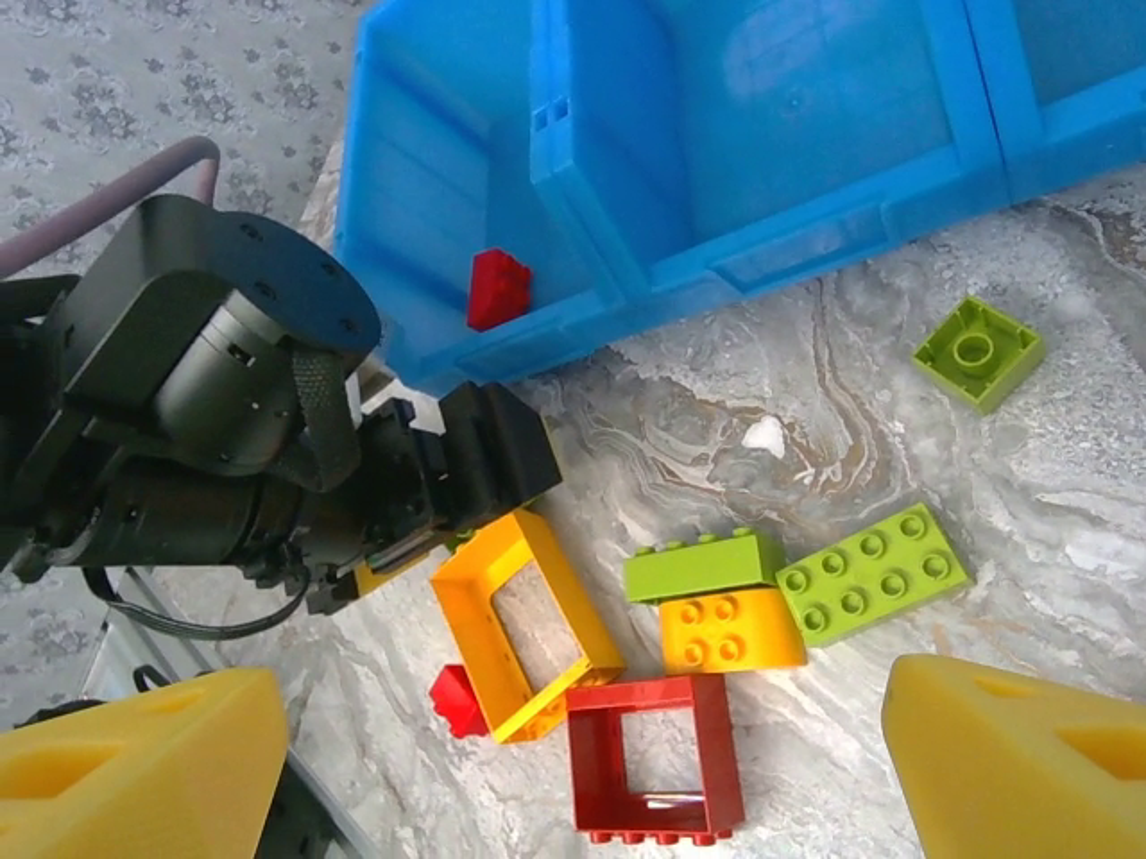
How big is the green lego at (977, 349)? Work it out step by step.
Actual size ≈ 3.5 cm
Endpoints: (946, 320), (1017, 386)
Size in the image = √((1017 - 946)² + (386 - 320)²) = 97 px
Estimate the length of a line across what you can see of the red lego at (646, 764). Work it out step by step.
Actual size ≈ 7.1 cm
Endpoints: (571, 770), (735, 757)
Size in the image = √((735 - 571)² + (770 - 757)²) = 165 px
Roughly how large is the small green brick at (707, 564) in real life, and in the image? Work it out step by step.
Actual size ≈ 6.8 cm
Endpoints: (625, 578), (782, 552)
Size in the image = √((782 - 625)² + (578 - 552)²) = 159 px
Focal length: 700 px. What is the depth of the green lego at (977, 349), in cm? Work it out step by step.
Depth = focal length · actual size / size in the image = 700 · 3.5 / 97 = 25.3 cm
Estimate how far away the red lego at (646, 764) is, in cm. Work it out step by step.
Depth = focal length · actual size / size in the image = 700 · 7.1 / 165 = 30.1 cm
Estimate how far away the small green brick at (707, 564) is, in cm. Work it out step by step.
Depth = focal length · actual size / size in the image = 700 · 6.8 / 159 = 29.9 cm
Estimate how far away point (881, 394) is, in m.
0.296
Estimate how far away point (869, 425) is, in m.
0.296
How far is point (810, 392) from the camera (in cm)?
31.6
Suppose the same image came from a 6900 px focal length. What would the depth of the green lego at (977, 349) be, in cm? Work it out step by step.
Depth = focal length · actual size / size in the image = 6900 · 3.5 / 97 = 249.0 cm
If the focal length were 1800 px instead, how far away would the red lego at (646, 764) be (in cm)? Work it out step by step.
Depth = focal length · actual size / size in the image = 1800 · 7.1 / 165 = 77.5 cm
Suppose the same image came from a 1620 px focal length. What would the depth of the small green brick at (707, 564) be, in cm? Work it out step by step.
Depth = focal length · actual size / size in the image = 1620 · 6.8 / 159 = 69.3 cm
